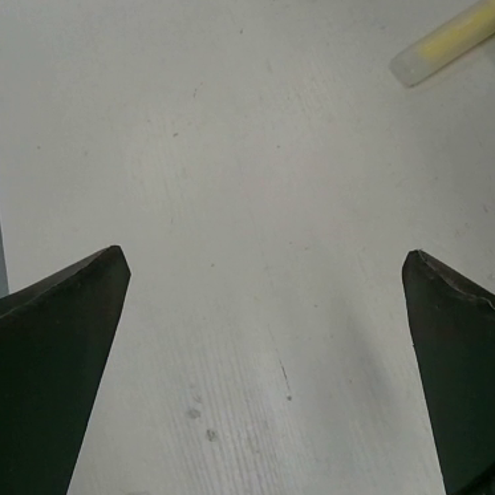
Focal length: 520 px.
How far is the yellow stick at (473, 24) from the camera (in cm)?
33.2
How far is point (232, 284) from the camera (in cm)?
31.2
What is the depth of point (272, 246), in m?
0.316
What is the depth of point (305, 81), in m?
0.349
